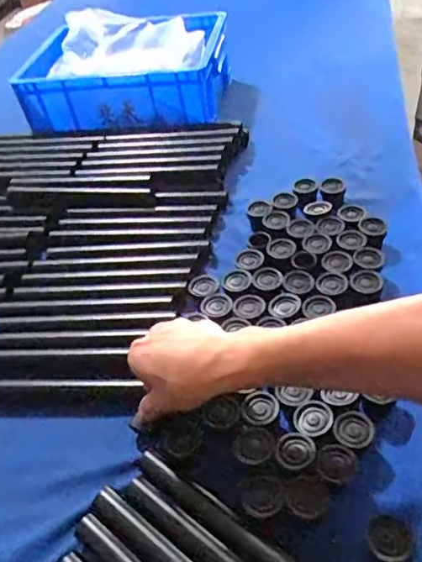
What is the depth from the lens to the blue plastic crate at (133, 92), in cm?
98.1
